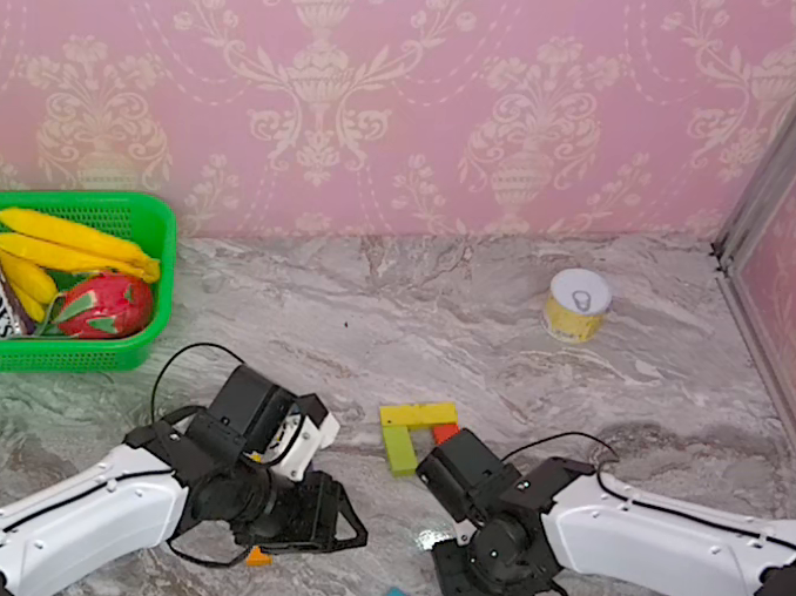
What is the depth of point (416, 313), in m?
1.157
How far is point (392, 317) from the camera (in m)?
1.156
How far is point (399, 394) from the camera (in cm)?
107.6
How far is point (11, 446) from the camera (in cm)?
103.2
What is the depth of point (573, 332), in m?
1.120
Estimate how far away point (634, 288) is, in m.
1.189
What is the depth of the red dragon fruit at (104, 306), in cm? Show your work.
Real span ≈ 12.7 cm
Edge pixels: (52, 306), (156, 306)
Span in pixels = 156 - 52 = 104 px
Focal length ≈ 870 px
Depth = focal length * real span / span in pixels = 870 * 12.7 / 104 = 106.2 cm
